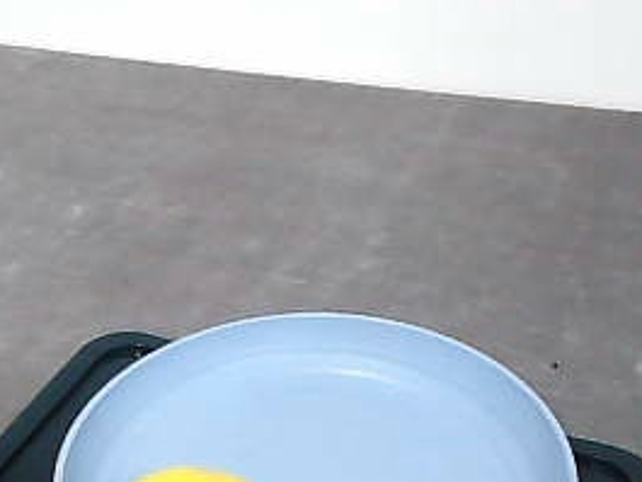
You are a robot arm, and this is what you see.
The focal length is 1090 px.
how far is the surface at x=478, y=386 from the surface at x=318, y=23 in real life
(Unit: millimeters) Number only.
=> 405
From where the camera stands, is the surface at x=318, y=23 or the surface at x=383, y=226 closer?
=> surface at x=383, y=226
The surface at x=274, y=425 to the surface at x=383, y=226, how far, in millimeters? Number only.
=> 199
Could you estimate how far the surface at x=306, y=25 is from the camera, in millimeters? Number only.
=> 806
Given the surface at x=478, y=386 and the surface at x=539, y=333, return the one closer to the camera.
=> surface at x=478, y=386
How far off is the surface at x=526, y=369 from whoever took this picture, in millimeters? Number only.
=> 524
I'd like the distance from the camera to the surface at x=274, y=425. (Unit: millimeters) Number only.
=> 468
